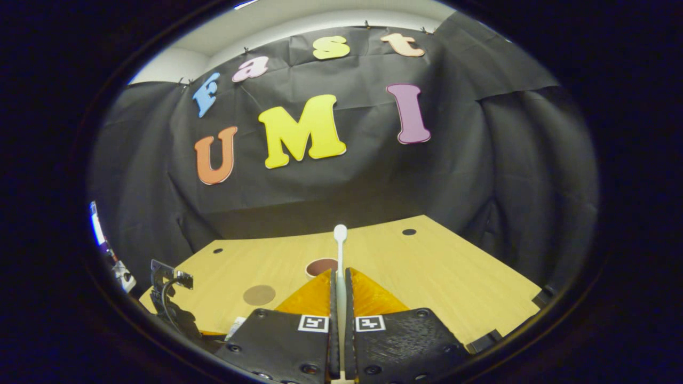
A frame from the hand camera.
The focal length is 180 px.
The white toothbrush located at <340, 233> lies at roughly 20 centimeters from the camera.
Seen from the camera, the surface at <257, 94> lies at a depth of 62 centimeters.
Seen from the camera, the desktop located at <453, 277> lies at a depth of 30 centimeters.
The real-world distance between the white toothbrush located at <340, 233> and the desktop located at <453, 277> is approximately 33 centimeters.
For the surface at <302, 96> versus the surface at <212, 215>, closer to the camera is the surface at <302, 96>.
